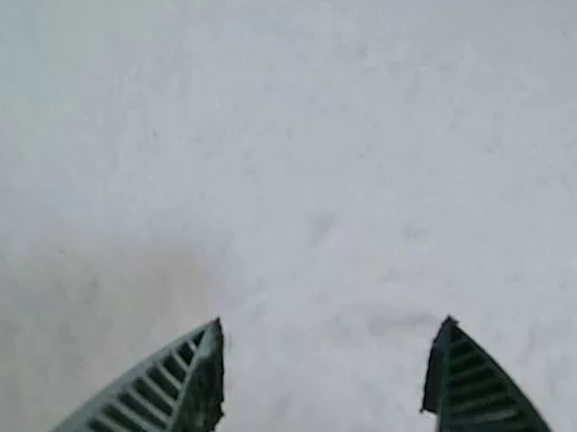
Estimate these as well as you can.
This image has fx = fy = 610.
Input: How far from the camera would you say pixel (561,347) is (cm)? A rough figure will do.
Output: 20
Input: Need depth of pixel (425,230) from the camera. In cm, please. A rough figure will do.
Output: 21
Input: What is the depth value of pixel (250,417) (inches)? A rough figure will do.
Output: 7
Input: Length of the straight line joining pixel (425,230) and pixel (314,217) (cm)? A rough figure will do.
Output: 4
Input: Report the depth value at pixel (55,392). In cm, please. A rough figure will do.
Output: 17
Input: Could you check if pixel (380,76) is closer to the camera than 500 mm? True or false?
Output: True
